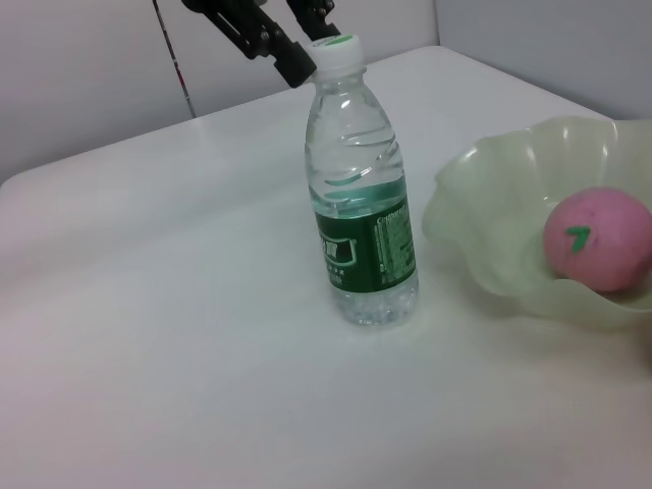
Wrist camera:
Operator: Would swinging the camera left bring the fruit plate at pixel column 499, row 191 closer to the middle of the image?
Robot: no
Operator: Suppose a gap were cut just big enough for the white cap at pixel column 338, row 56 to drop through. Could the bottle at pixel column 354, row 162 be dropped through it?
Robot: no
